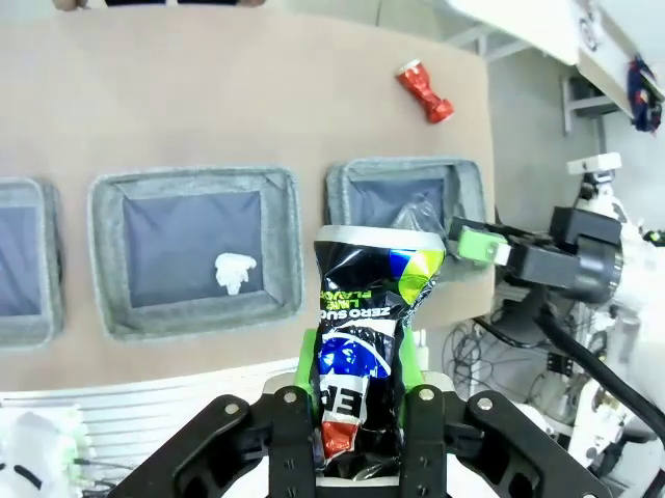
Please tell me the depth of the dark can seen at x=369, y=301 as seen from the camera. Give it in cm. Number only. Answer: 12.1
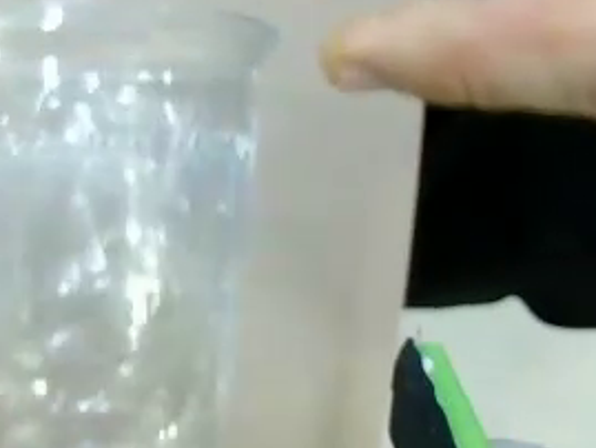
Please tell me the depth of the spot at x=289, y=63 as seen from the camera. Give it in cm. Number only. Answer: 23.2
